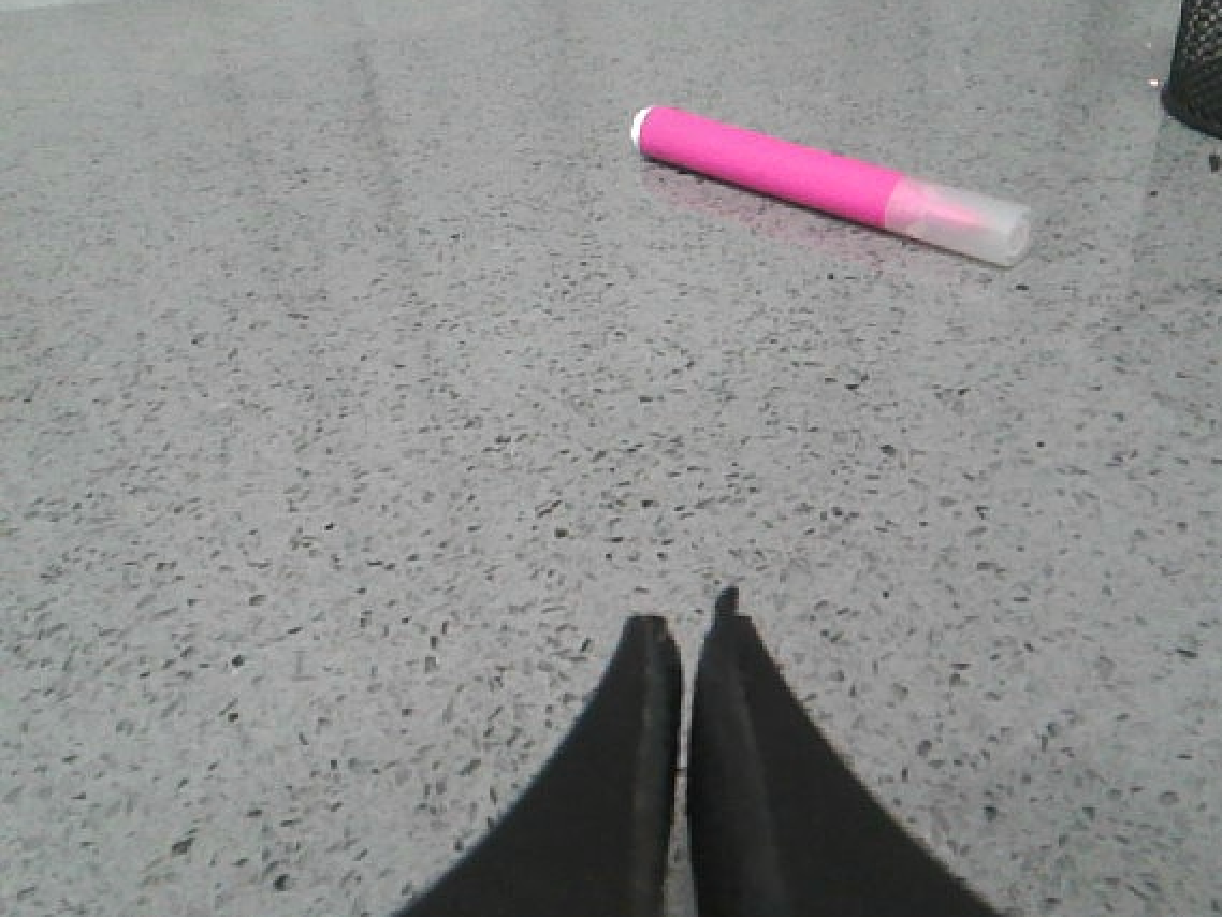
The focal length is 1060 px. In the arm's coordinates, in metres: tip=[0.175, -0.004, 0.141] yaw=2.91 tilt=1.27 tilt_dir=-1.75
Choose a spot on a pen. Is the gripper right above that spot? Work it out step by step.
Pen: at (827, 181)
Where the gripper would land: (722, 883)
Gap right in the picture ≈ 0.034 m
Gap up in the picture ≈ 0.193 m
Picture right, in the arm's axes = (cos(yaw), sin(yaw)) = (cos(2.91), sin(2.91)) = (-0.973, 0.230)
Picture up, in the arm's axes = (-sin(yaw), cos(yaw)) = (-0.230, -0.973)
Move = gap right * picture right + gap up * picture up = 0.034 * (-0.973, 0.230) + 0.193 * (-0.230, -0.973) = (-0.077, -0.180) m
Target = tip + move = (0.175, -0.004) + (-0.077, -0.180) = (0.098, -0.184) m
Length of the move = sqrt((-0.077)^2 + (-0.180)^2) = 0.196 m
Lined up (within 0.02 m)? 0.196 >= 0.02, so no
